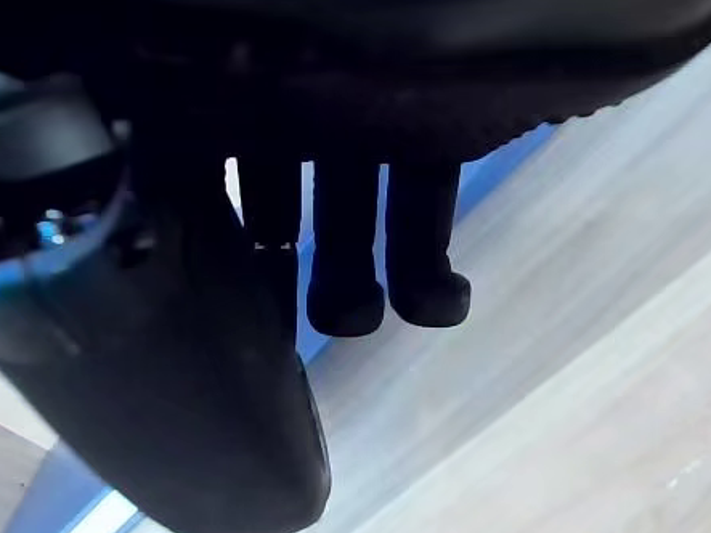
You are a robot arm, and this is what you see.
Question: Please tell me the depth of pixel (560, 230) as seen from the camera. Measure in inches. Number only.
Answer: 7.5

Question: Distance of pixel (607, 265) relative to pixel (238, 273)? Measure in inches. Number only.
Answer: 5.6

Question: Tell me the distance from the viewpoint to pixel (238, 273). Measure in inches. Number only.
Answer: 2.5

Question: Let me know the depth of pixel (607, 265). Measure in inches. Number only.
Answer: 6.5

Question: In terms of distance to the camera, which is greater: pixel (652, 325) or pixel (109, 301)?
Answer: pixel (652, 325)

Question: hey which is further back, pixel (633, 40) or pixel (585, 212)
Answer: pixel (585, 212)

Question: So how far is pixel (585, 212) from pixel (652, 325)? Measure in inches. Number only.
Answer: 2.2

